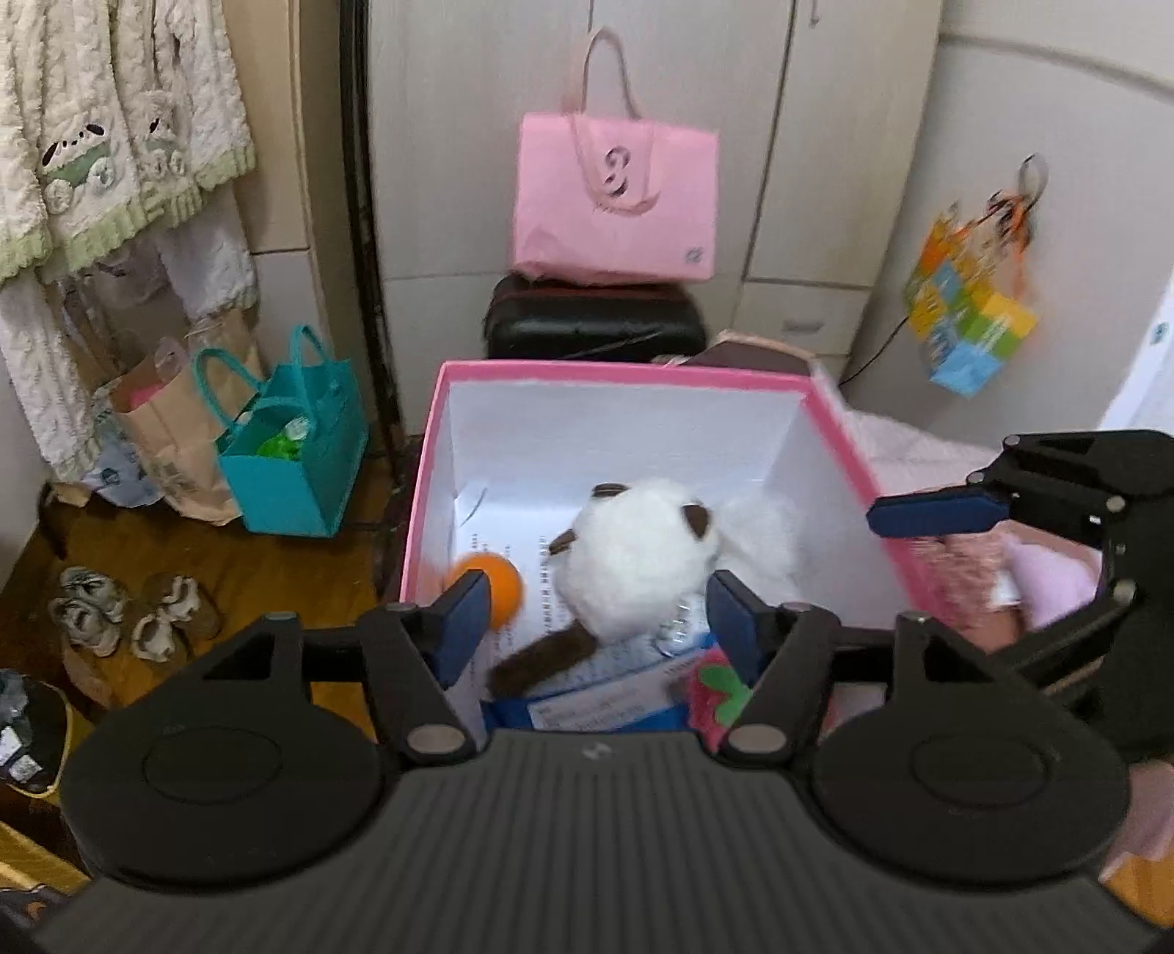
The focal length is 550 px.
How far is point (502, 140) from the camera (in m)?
0.780
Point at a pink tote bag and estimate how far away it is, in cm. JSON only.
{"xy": [617, 200], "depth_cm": 77.5}
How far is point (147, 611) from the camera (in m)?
0.824
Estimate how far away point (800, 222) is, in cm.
96.6
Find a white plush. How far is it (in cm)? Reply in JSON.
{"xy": [625, 574], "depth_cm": 24.6}
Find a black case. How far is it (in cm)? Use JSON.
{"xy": [532, 319], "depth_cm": 81.3}
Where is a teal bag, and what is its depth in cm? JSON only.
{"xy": [291, 498], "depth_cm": 79.6}
